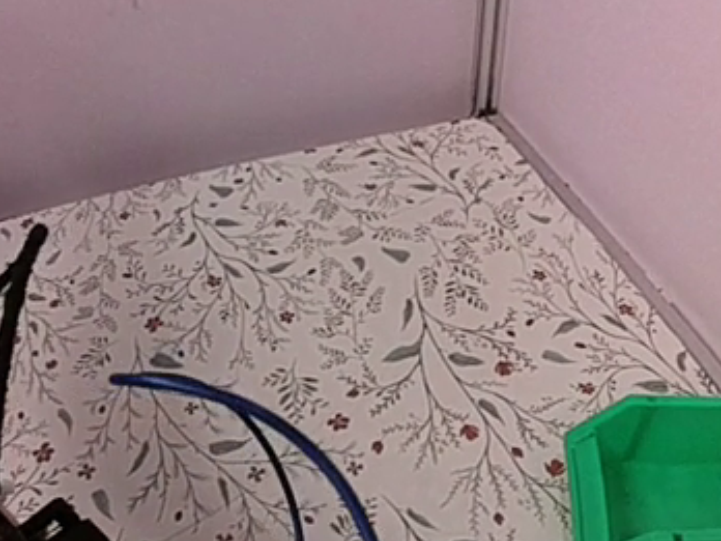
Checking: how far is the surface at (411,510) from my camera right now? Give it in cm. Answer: 49.9 cm
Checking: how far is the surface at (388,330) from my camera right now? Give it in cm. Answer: 63.3 cm
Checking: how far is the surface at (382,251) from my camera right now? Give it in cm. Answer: 71.1 cm
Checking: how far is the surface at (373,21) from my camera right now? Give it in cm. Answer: 84.2 cm
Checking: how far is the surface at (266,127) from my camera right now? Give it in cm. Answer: 89.5 cm
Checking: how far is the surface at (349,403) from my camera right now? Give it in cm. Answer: 57.6 cm
